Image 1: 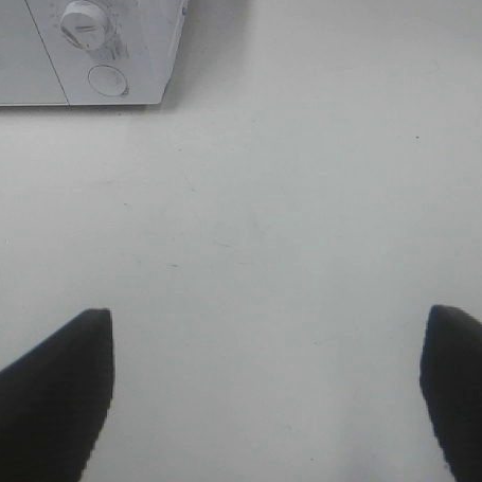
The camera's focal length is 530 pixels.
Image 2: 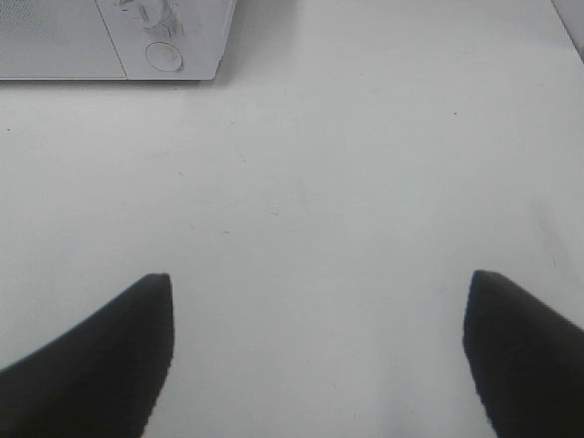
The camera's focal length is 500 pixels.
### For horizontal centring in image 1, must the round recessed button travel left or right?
Right.

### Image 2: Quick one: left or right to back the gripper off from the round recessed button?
Right.

